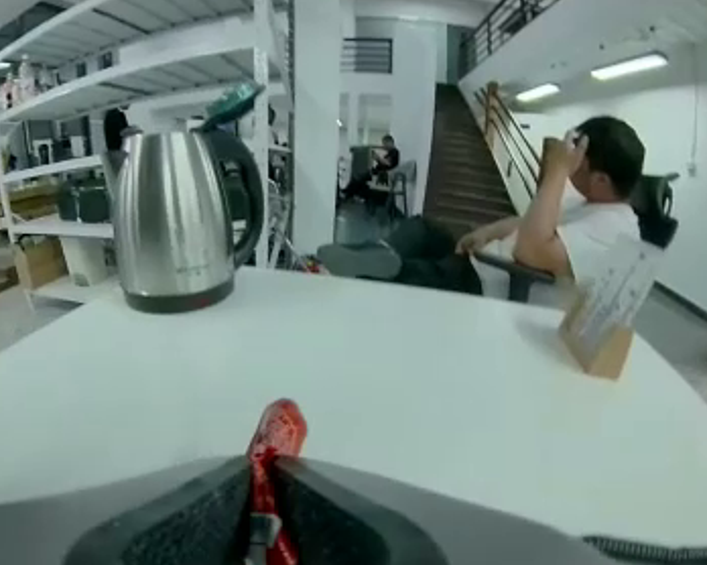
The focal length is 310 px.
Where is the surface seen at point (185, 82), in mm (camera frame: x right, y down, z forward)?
(-905, -1212, 1462)

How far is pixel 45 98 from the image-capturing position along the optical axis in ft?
3.388

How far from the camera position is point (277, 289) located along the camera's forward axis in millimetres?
421

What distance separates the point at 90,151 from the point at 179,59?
675.0 centimetres

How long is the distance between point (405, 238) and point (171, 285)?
1.125m

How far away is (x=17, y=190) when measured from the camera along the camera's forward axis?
232.9cm

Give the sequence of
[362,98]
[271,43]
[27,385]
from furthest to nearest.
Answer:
1. [362,98]
2. [271,43]
3. [27,385]

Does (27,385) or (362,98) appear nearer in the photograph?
(27,385)

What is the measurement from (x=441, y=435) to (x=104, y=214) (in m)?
1.984

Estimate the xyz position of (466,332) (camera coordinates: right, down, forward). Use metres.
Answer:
(0.136, 0.057, 0.369)

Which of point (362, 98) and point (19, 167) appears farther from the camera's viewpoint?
point (362, 98)

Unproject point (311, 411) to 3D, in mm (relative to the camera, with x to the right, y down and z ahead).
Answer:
(-28, 96, 216)

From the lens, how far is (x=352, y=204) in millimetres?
5559

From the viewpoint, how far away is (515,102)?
510.2 cm

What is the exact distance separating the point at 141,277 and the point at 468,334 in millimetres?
387

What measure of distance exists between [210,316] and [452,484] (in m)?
0.291

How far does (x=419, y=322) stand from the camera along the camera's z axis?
37.9 centimetres

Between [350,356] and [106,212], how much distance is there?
73.30 inches

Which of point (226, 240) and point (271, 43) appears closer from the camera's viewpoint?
point (226, 240)

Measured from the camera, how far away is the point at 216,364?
9.75 inches

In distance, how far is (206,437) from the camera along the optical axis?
0.173m

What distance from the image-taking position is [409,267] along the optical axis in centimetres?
115.1

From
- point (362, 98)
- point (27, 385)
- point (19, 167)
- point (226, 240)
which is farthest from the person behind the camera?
point (362, 98)
